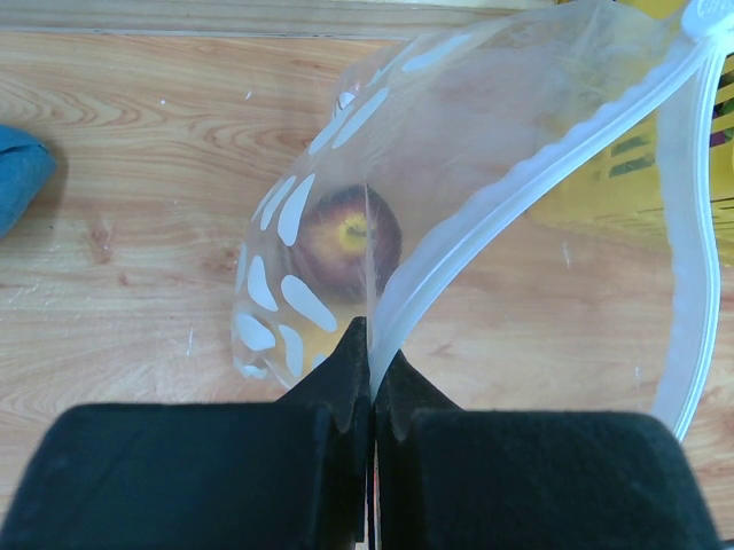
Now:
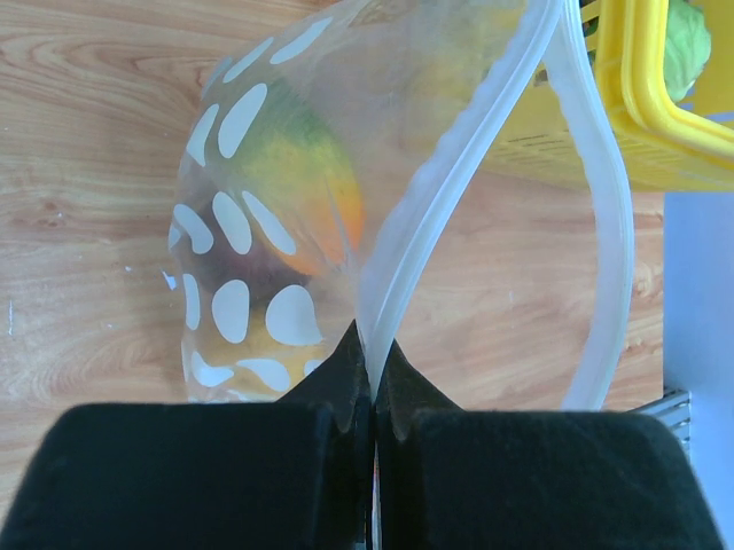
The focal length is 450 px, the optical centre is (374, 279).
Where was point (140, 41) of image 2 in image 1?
[310, 127]
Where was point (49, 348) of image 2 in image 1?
[213, 371]
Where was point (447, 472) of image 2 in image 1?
on the gripper
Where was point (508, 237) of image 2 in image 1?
[634, 309]
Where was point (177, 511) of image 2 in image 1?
on the gripper
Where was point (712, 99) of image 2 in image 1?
out of view
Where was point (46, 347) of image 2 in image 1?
[210, 369]
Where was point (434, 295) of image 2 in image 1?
[552, 361]
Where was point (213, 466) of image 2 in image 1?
on the gripper
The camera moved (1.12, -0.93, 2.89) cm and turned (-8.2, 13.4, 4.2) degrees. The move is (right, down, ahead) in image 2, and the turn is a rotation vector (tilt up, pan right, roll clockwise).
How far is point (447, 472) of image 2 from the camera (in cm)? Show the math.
In image 1: it moves with the camera, so can't triangulate
Depth: about 3.2 cm
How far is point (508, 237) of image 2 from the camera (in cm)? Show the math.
In image 1: (634, 309)
Lens distortion: small
Corrected for the turn = (634, 309) rotated by (8.2, -13.4, -4.2) degrees = (508, 231)
Shift in y = 231 - 237 = -6 px, too small to triangulate
Depth: about 47.0 cm
